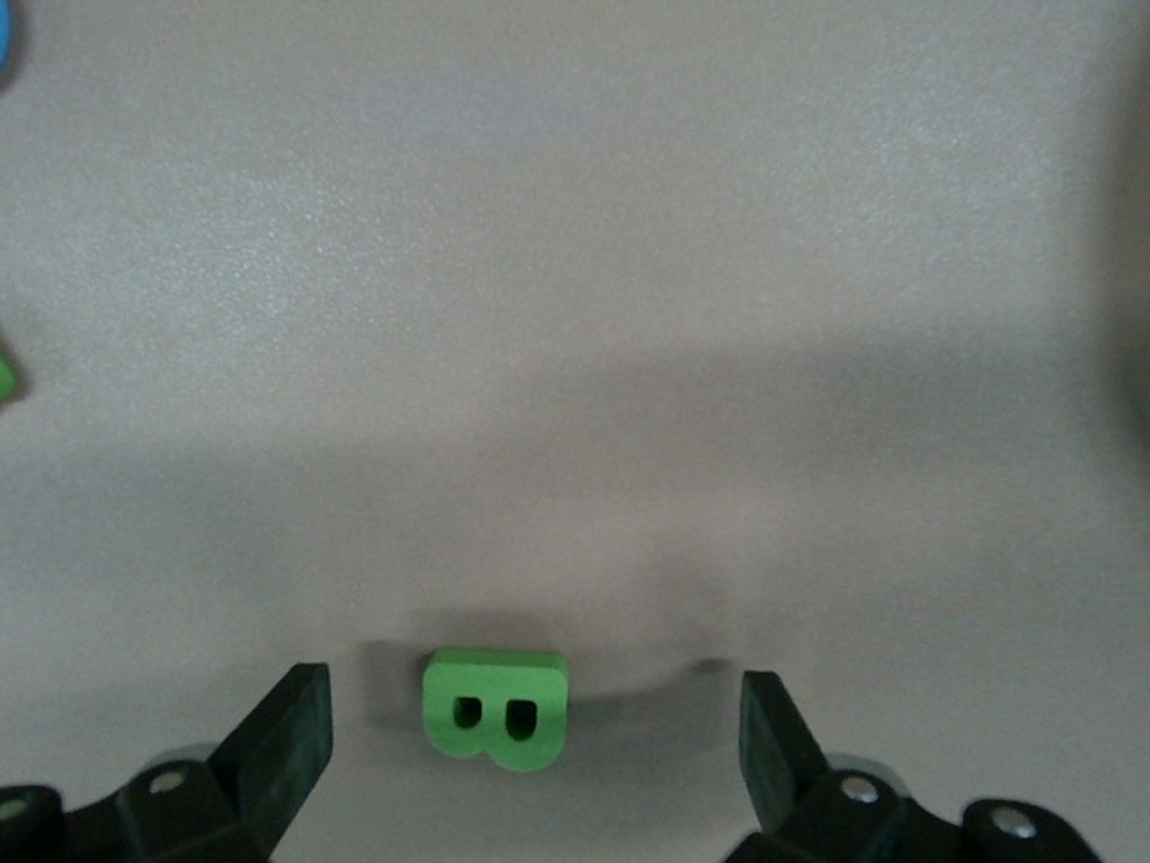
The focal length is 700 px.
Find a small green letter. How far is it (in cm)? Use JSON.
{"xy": [496, 702], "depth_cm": 14.3}
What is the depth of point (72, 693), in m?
0.157
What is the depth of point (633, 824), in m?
0.156
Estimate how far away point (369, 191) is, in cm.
13.9
